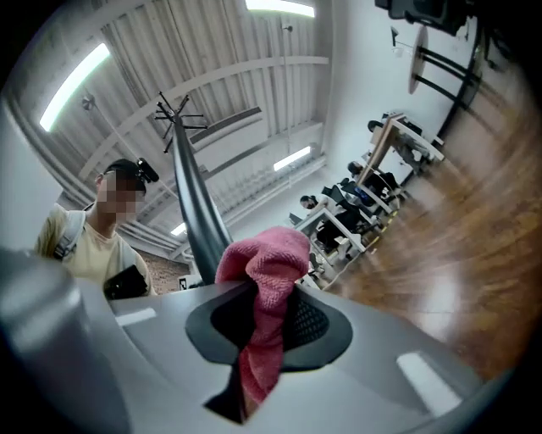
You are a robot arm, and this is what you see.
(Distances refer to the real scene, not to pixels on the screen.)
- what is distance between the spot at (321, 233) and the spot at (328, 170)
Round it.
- roughly 3.3 m
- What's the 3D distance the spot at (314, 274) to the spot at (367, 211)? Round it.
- roughly 2.0 m
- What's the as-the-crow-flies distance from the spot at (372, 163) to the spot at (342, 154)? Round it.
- roughly 2.2 m
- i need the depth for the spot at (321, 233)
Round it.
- roughly 1.8 m
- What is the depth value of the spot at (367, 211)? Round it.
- roughly 2.8 m
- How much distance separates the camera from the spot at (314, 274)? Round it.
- roughly 2.4 m
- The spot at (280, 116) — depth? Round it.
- roughly 2.6 m
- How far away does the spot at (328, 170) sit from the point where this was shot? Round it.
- roughly 4.2 m
